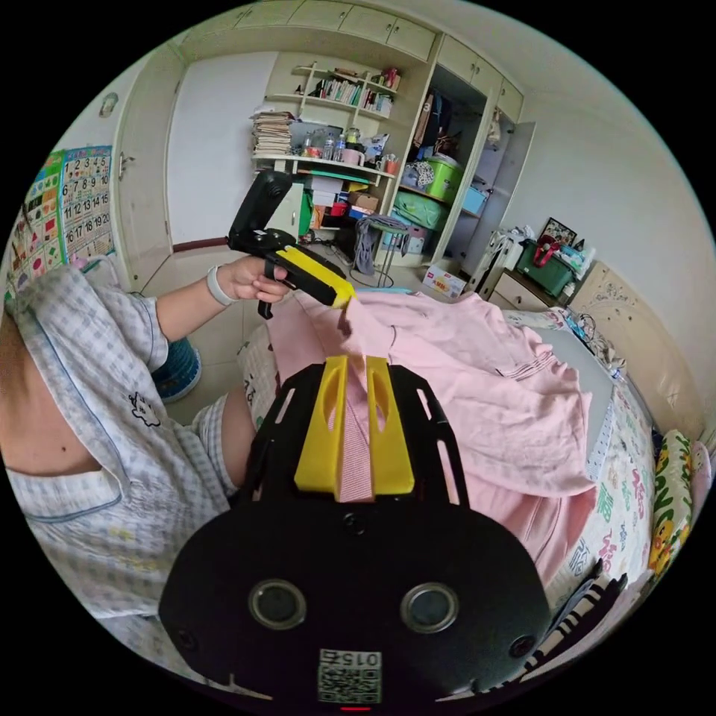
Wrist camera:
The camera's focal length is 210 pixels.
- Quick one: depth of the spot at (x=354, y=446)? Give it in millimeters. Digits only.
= 243
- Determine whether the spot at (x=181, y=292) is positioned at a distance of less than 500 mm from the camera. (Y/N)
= Y
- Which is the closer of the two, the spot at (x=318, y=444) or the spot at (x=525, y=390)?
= spot at (x=318, y=444)
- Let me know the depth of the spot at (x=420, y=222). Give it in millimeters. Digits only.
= 2016
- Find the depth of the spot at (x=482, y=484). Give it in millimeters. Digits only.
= 228
